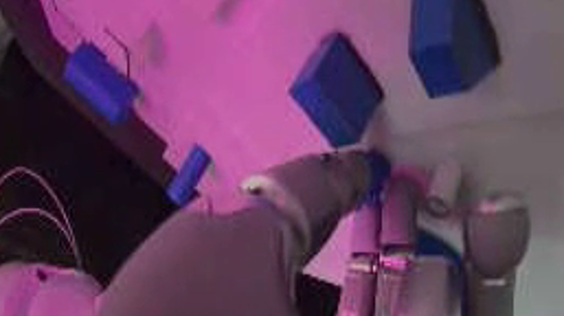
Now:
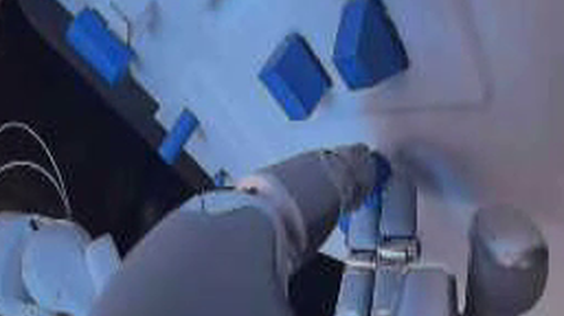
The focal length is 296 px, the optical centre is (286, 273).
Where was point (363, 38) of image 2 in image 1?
[454, 20]
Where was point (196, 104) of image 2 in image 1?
[208, 138]
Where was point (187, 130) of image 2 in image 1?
[199, 168]
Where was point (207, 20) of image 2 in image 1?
[217, 33]
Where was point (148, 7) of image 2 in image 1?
[148, 29]
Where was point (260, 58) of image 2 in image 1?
[289, 71]
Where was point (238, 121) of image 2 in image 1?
[257, 154]
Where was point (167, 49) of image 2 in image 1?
[172, 78]
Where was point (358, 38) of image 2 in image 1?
[449, 19]
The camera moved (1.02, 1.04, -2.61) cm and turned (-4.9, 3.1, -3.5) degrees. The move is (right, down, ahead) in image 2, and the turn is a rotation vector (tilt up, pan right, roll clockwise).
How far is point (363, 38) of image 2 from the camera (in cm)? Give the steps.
Match in image 1: (454, 20)
Lens distortion: too large to triangulate
Depth by eye ≈ 6.4 cm
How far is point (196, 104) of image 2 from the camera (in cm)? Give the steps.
Match in image 1: (208, 138)
Lens distortion: too large to triangulate
Depth by eye ≈ 20.8 cm
